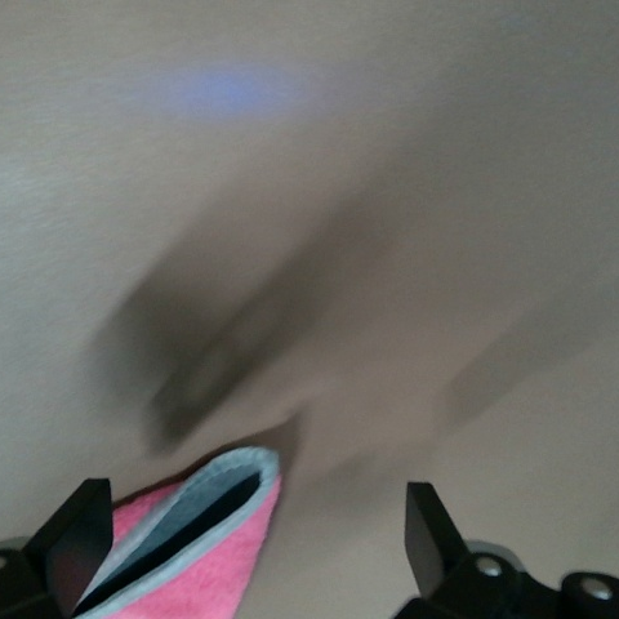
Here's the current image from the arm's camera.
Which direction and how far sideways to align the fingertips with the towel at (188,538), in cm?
left by 2.8 cm

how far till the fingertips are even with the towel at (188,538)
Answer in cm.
about 1.1 cm

